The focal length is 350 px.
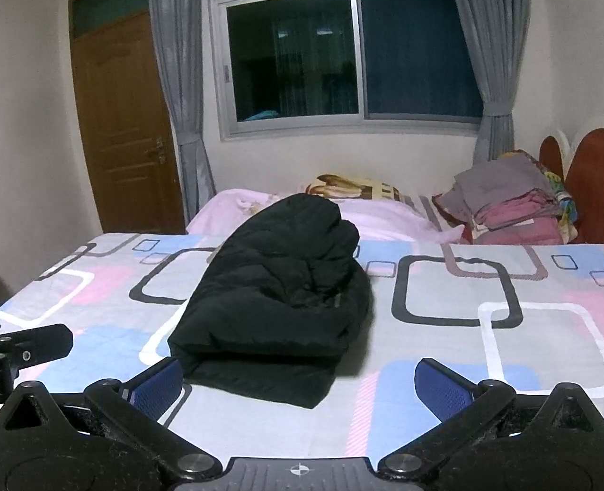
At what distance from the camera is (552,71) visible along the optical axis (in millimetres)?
1529

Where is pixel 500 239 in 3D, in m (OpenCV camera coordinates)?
(0.900, -0.043, 1.424)

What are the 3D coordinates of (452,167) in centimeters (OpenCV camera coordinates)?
(94.9, -50.7, 205.8)

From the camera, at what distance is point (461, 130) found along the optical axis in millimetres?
1971

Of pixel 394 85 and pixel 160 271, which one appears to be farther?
pixel 394 85

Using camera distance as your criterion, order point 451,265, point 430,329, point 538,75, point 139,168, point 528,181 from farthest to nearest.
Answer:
point 139,168, point 538,75, point 528,181, point 451,265, point 430,329

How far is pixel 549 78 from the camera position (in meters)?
1.576

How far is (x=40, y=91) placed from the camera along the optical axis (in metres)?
1.792

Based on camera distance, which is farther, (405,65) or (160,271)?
(405,65)

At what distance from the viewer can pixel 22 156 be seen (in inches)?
68.03

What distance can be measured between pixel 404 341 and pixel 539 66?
2193 millimetres

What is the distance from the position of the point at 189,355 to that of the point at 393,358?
287 millimetres

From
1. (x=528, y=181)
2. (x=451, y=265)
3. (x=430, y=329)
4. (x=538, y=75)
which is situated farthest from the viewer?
(x=538, y=75)

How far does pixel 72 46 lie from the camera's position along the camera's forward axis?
6.382 ft

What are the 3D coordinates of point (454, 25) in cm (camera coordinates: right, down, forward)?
(92.7, -137.8, 171.5)

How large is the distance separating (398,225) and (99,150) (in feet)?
7.484

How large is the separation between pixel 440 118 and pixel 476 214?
807 mm

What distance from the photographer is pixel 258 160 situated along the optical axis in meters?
2.242

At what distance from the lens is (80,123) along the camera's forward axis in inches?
86.18

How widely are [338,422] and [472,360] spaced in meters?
0.223

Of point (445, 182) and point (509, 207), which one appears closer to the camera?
point (509, 207)

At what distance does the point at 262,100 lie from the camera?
2128 millimetres

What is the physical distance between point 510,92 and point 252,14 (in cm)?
167.7
